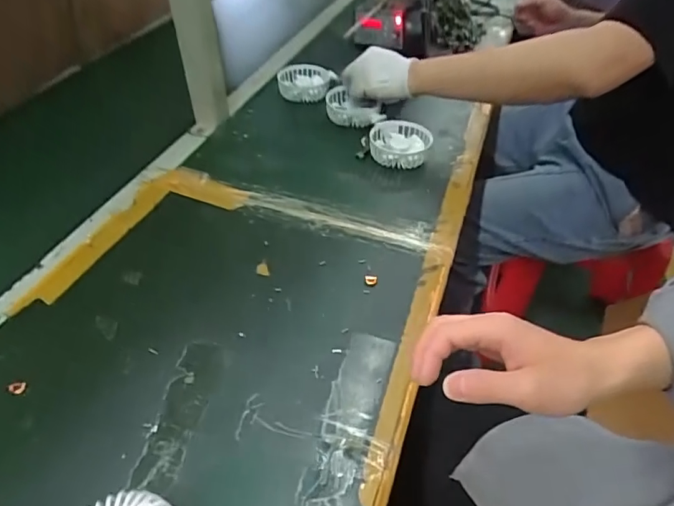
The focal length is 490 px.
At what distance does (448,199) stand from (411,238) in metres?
0.10

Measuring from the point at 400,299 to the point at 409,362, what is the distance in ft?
0.28

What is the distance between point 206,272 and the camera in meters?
0.56

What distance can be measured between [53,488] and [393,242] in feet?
1.34

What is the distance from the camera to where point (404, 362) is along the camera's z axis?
1.528ft

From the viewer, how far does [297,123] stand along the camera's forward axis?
0.82 metres

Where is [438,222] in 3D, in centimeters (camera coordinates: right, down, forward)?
(12.8, -3.8, 62.3)

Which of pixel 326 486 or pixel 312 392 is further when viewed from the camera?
pixel 312 392

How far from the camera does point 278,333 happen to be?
49.3 centimetres

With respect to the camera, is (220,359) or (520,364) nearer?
(520,364)

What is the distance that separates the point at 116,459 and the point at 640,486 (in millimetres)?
443

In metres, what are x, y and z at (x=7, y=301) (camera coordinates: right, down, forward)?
(-0.346, 0.051, 0.515)

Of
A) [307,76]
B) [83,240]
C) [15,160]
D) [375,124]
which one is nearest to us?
[83,240]

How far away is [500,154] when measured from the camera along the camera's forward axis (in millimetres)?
1118

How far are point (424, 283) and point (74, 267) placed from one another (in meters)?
0.39

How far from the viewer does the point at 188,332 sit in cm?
49.1

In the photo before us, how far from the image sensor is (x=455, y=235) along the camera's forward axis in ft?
2.00

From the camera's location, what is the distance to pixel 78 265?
54.1cm

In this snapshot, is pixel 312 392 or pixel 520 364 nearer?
pixel 520 364

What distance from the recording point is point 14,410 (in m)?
0.43

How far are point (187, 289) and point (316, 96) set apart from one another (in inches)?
18.16

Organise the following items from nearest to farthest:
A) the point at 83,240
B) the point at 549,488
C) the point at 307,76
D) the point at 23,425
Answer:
the point at 23,425 → the point at 549,488 → the point at 83,240 → the point at 307,76

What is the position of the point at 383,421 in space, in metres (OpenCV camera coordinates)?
(0.040, 0.146, 0.424)
